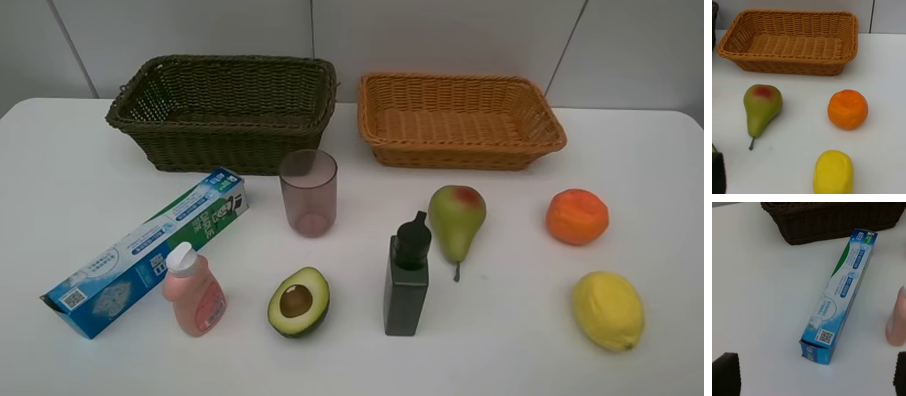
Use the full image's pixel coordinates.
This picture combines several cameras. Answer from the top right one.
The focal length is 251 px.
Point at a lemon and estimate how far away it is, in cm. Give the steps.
Position in the image: (834, 167)
Opposite edges: (814, 173), (853, 173)
Size in the image = 853 - 814 = 39 px
Actual size ≈ 5.6 cm
Depth = focal length * actual size / size in the image = 251 * 5.6 / 39 = 36.0 cm
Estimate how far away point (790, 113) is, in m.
0.494
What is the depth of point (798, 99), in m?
0.519
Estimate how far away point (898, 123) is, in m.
0.470
